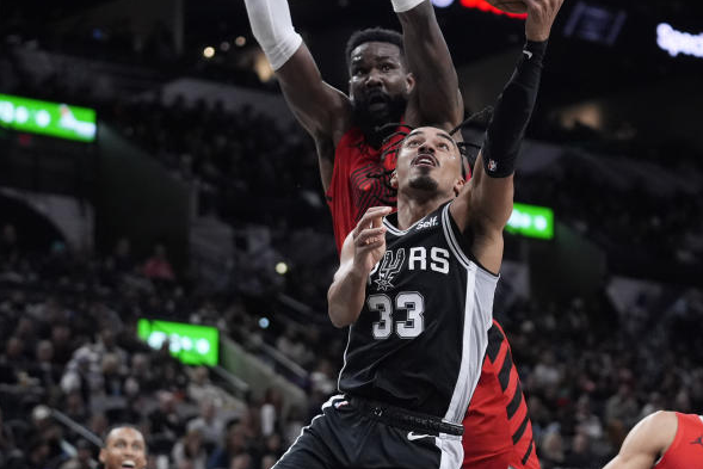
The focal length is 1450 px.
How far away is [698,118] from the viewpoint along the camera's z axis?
129 ft

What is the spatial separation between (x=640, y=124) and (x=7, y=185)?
63.8ft

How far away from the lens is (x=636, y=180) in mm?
35787

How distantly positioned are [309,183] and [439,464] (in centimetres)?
2375

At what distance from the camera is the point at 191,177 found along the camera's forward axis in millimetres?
27371

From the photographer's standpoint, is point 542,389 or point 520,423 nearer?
point 520,423

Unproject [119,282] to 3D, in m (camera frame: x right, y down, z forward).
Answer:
(-3.61, 0.75, 22.85)

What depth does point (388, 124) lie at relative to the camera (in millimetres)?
6067

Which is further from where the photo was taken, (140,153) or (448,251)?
(140,153)

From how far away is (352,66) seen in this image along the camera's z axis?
6.18 meters

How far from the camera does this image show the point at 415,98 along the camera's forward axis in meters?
6.05

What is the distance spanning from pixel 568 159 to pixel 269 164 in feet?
31.3

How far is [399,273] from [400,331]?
213 mm

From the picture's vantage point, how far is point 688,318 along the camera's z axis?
33091mm

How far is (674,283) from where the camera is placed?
33.8 m

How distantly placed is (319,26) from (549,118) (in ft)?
23.3

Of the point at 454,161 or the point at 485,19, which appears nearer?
the point at 454,161

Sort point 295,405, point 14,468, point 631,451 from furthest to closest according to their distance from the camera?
point 295,405, point 14,468, point 631,451

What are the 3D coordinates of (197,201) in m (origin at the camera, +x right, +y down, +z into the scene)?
(-2.88, -0.62, 27.42)

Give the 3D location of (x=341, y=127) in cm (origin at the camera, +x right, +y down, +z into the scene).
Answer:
(-4, -46, 625)

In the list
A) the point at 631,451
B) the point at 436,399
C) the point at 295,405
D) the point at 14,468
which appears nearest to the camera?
the point at 436,399

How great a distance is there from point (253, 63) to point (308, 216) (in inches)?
307

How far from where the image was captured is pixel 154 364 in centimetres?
1866
